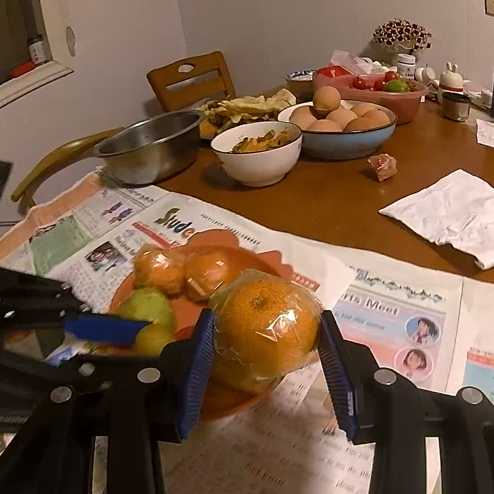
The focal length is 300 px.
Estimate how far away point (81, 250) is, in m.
0.327
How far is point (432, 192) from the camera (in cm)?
31.6
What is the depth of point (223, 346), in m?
0.111
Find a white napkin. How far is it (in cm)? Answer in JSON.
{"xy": [460, 211], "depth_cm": 28.2}
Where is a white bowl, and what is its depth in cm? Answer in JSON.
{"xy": [268, 166], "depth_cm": 33.7}
